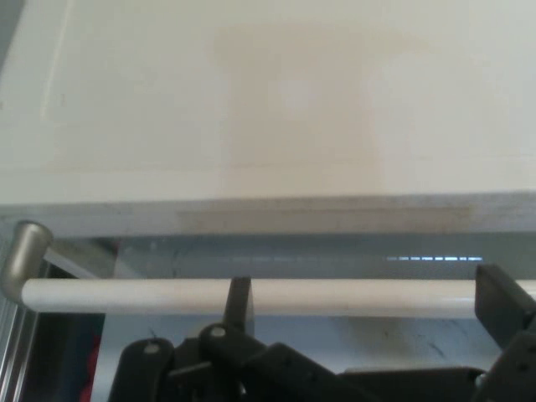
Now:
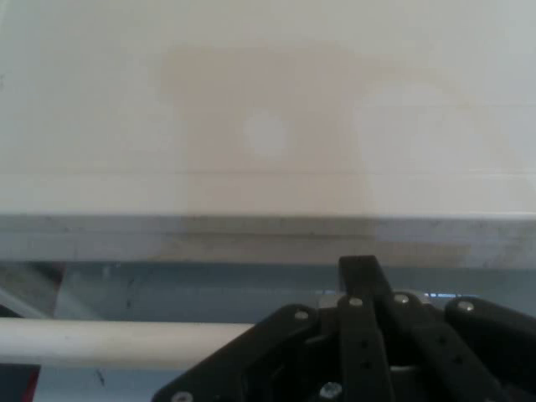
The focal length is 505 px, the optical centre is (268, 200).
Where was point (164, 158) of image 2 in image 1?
[185, 155]
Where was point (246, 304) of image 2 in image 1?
[272, 269]
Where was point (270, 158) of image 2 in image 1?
[265, 152]
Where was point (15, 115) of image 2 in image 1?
[73, 125]
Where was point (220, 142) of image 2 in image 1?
[227, 141]
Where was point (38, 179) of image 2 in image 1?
[94, 174]
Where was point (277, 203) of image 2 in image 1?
[270, 186]
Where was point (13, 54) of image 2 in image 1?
[69, 76]
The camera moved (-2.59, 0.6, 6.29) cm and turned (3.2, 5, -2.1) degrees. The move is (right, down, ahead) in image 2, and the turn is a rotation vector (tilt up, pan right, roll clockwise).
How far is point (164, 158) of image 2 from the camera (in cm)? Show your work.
In image 1: (185, 155)
Lens distortion: small
Without the rotation = (185, 155) rotated by (-3.2, -5, 2.1) degrees = (141, 179)
Parallax in x = 141 - 164 = -23 px
Pixels from centre = 141 - 268 = -127 px
Depth = (focal length * move right - pixels from centre * move ahead) / parallax = (505 * (-2.59) - (-127) * 6.29) / (-23) = (-1307.95 - (-798.83)) / (-23) = -509.12 / (-23) = 22.1 cm
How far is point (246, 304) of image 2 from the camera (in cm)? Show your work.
In image 1: (272, 269)
Lens distortion: small
Without the rotation = (272, 269) rotated by (-3.2, -5, 2.1) degrees = (225, 298)
Parallax in x = 225 - 246 = -21 px
Pixels from centre = 225 - 268 = -43 px
Depth = (focal length * move right - pixels from centre * move ahead) / parallax = (505 * (-2.59) - (-43) * 6.29) / (-21) = (-1307.95 - (-270.47)) / (-21) = -1037.48 / (-21) = 49.4 cm
